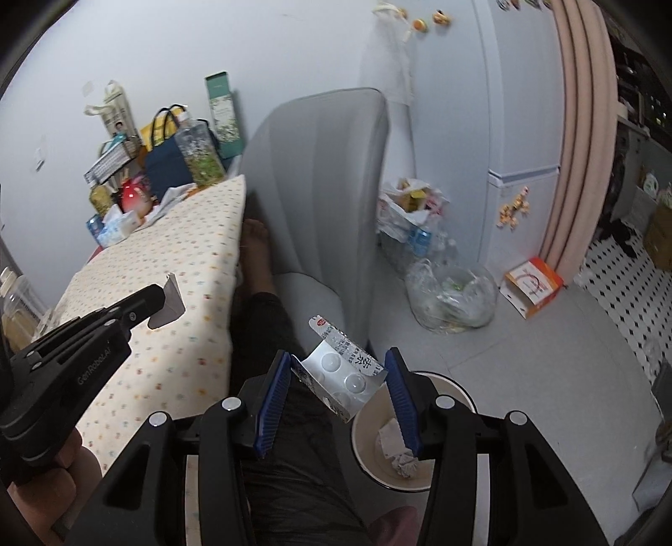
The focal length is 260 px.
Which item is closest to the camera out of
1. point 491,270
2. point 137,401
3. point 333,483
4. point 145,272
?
point 137,401

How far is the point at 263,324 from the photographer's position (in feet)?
1.62

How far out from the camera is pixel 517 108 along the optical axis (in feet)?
1.56

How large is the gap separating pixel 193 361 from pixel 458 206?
3.370 feet

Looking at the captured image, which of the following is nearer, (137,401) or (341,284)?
(137,401)

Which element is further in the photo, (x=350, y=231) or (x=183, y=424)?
(x=350, y=231)

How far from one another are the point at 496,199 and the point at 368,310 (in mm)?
616

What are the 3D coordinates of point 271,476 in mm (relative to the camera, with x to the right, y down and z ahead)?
(-71, 207, 223)

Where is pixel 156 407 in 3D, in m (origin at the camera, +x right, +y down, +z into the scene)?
(-0.165, 0.110, 0.177)

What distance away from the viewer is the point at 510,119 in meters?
0.49

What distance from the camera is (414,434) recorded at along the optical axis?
6.7 cm

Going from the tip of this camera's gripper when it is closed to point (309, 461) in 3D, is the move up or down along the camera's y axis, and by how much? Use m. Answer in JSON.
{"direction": "down", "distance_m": 0.178}

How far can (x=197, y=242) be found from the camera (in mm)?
373

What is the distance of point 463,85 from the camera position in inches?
21.57

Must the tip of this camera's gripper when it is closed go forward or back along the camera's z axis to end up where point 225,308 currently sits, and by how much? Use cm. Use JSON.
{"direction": "forward", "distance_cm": 16.8}

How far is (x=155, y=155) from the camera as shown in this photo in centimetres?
54.7

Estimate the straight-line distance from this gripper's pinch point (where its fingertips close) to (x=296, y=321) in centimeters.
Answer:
48.5

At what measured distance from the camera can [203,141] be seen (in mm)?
509

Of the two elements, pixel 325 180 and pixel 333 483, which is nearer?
pixel 333 483

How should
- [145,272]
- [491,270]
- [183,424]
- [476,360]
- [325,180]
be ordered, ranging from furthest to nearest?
[491,270] > [476,360] > [325,180] > [145,272] > [183,424]

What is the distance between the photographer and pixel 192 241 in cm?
38.3

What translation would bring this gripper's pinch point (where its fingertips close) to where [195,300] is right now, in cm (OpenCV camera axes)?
(-16.5, -2.3, 14.3)

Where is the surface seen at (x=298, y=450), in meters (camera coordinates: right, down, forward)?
(-0.046, 0.201, 0.272)

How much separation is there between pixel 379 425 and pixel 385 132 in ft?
2.07

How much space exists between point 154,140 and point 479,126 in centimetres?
100.3

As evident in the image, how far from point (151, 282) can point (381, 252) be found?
3.893ft

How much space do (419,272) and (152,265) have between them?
2.739ft
